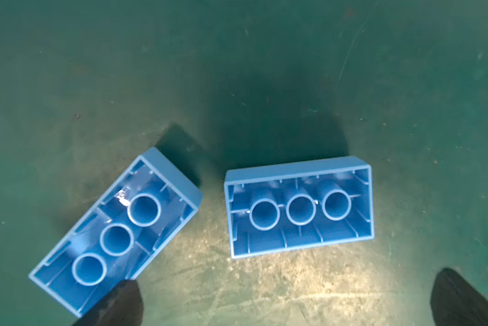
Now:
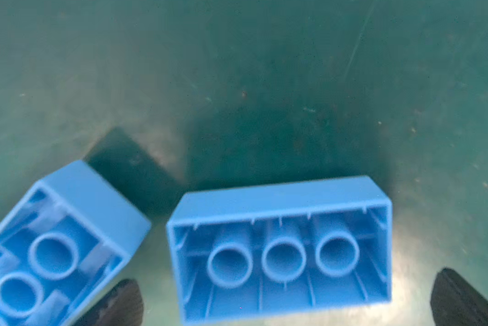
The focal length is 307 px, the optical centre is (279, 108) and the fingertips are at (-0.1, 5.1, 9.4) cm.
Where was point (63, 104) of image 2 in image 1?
[139, 109]
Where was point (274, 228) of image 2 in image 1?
[292, 190]
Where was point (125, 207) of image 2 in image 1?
[186, 180]
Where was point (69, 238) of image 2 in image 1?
[155, 197]
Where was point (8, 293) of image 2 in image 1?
[109, 239]
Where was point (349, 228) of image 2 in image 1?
[343, 189]
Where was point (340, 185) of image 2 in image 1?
[336, 160]
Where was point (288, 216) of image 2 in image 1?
[303, 178]
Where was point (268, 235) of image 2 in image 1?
[288, 195]
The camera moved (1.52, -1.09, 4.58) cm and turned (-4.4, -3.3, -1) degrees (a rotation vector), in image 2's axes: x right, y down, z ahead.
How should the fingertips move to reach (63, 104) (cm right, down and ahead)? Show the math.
Match in image 1: (139, 109)
Lens distortion: small
Corrected for the turn = (139, 109) rotated by (4.4, 3.3, 1) degrees = (160, 83)
Disparity in x = 160 − 63 = 97 px
Pixels from centre = 160 − 279 = -119 px
Depth = (focal length × move right − pixels from centre × move ahead) ÷ disparity = (307 × 1.52 − (-119) × 4.58) ÷ 97 = (466.64 − (-545.02)) ÷ 97 = 1011.66 ÷ 97 = 10.4 cm
Right of the camera = (x − centre x) × depth ÷ focal length = (63 − 279) × 10.4 ÷ 307 = -7.3 cm
Down from the camera = (y − centre y) × depth ÷ focal length = (104 − 108) × 10.4 ÷ 307 = -0.1 cm
Offset = (right, down, depth) − fingertips = (-7.3, -0.1, 10.4) − (-0.1, 5.1, 9.4) = (-7.2, -5.2, 1.0) cm
Is that point where the fingertips would close? no
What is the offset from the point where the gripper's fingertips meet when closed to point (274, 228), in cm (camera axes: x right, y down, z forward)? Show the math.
Match in image 1: (292, 190)
Lens distortion: small
Corrected for the turn = (292, 190) rotated by (4.4, 3.3, 1) degrees = (308, 166)
Disparity in y = 166 − 228 = -62 px
Pixels from centre = 166 − 108 = 58 px
Depth = (focal length × move down − pixels from centre × move ahead) ÷ disparity = (307 × (-1.09) − 58 × 4.58) ÷ (-62) = (-334.63 − 265.64) ÷ (-62) = -600.27 ÷ (-62) = 9.7 cm
Right of the camera ≈ -0.2 cm
Down from the camera ≈ 3.5 cm
Offset = (right, down, depth) − fingertips = (-0.2, 3.5, 9.7) − (-0.1, 5.1, 9.4) = (-0.1, -1.6, 0.3) cm
Is that point where the fingertips would close? maybe
